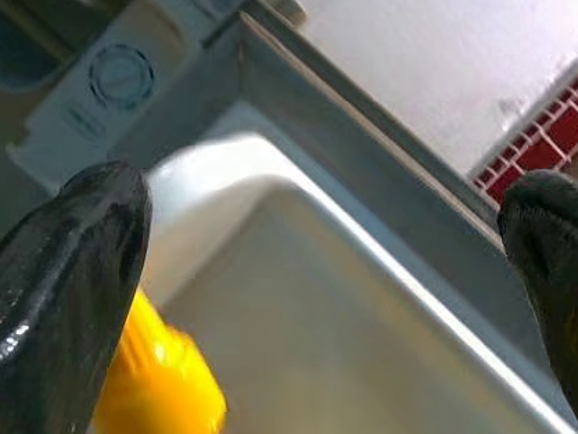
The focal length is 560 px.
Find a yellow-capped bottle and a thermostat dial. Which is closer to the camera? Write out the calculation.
Yellow-capped bottle: at (161, 397), depth: about 12.2 cm
Thermostat dial: at (121, 78), depth: about 35.6 cm
Comparison: 12.2 < 35.6
Closer: yellow-capped bottle
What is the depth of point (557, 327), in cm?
8.4
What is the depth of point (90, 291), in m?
0.073
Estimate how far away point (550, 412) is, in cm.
17.9
